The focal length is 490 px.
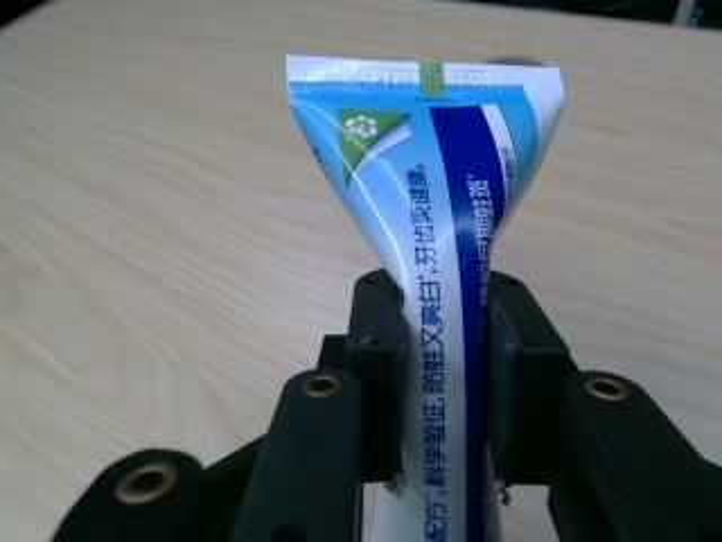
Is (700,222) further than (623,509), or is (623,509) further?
(700,222)

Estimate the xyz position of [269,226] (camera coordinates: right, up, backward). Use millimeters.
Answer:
(-50, 24, -276)

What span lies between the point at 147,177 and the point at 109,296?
95mm

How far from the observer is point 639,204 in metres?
0.228

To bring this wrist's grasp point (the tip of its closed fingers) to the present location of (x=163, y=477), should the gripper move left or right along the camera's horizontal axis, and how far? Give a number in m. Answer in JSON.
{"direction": "left", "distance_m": 0.038}

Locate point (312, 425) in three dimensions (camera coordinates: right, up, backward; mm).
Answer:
(-6, -19, -60)

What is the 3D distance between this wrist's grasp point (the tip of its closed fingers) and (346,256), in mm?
142

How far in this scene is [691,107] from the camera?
25.6cm

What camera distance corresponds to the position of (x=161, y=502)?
53mm

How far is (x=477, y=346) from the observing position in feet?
0.274

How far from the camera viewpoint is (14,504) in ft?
0.696

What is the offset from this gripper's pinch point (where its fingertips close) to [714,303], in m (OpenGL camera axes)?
(0.129, -0.007, -0.080)

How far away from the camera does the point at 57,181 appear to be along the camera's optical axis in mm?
350

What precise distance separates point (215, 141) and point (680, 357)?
296 millimetres

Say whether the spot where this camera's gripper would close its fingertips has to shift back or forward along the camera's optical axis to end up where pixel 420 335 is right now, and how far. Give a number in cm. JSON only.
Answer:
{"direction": "back", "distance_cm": 2.8}

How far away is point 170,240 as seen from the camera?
0.944 ft

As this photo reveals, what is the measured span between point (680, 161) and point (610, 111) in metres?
0.051

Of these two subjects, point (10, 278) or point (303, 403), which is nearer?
point (303, 403)

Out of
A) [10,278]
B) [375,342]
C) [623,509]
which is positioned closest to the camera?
[623,509]

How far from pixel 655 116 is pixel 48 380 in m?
0.343

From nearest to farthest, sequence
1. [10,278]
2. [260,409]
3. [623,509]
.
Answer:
[623,509], [260,409], [10,278]

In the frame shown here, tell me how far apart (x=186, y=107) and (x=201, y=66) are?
2.17 inches

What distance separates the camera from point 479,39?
0.340 m

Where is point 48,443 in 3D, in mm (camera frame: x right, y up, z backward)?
(-140, -77, -226)

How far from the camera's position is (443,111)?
87mm

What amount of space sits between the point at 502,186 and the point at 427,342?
0.030 metres

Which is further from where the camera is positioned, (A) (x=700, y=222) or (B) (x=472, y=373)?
(A) (x=700, y=222)
